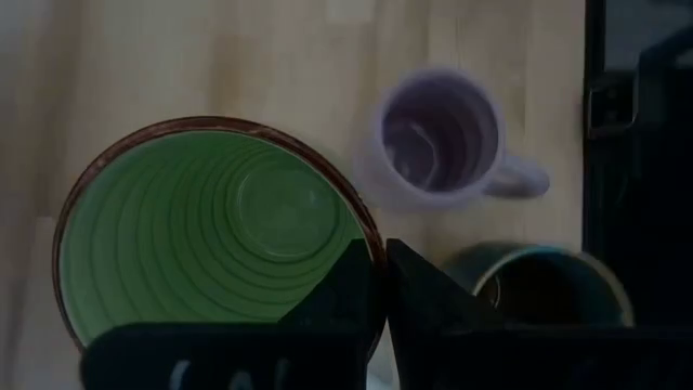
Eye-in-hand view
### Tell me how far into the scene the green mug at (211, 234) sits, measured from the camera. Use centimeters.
Looks like 13.9cm.

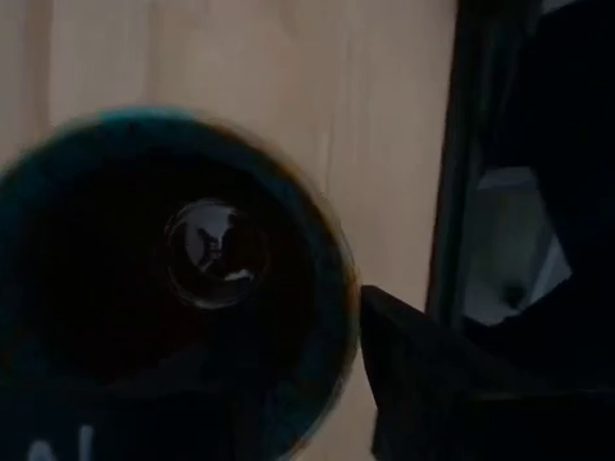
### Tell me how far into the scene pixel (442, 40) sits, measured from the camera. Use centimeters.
Looks like 21.5cm.

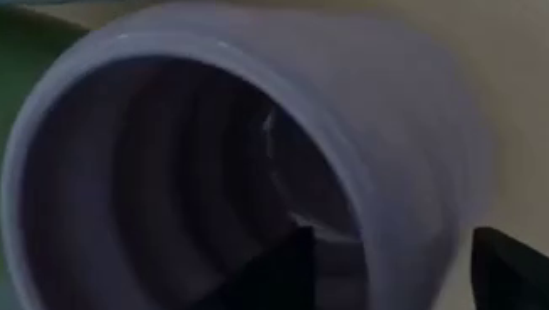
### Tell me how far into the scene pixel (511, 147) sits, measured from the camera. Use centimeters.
Looks like 16.3cm.

